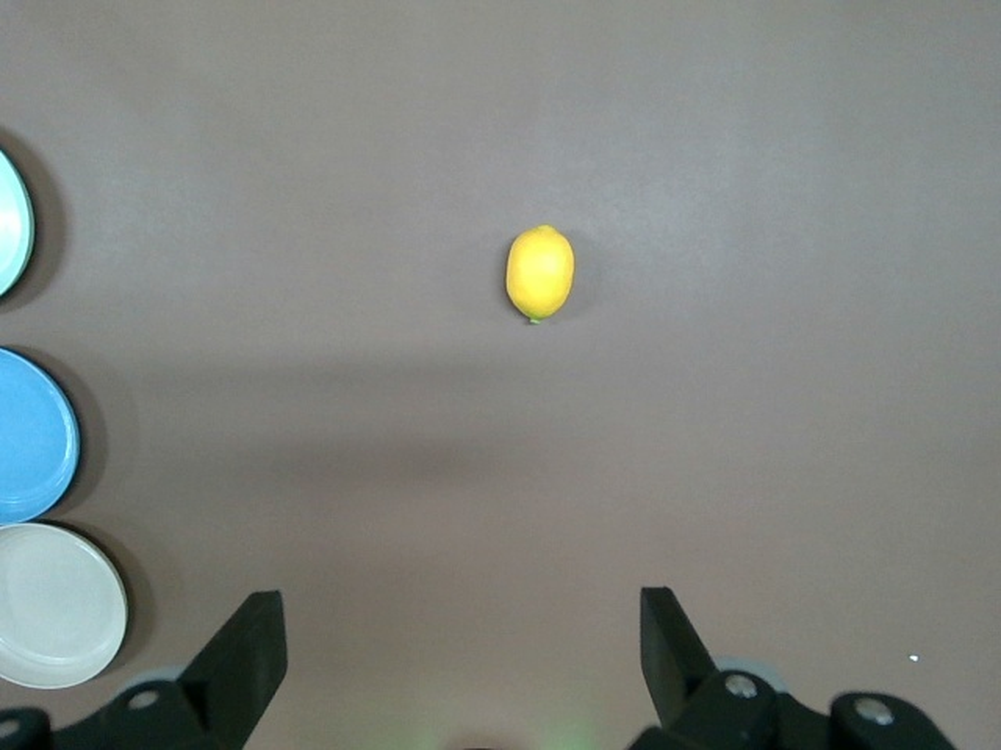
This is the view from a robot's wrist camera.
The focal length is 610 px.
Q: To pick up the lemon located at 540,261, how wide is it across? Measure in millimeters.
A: 61 millimeters
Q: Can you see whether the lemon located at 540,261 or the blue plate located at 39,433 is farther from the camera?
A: the blue plate
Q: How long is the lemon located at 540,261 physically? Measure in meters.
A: 0.088 meters
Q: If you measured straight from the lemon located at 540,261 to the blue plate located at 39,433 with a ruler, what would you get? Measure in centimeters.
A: 56.1 centimeters
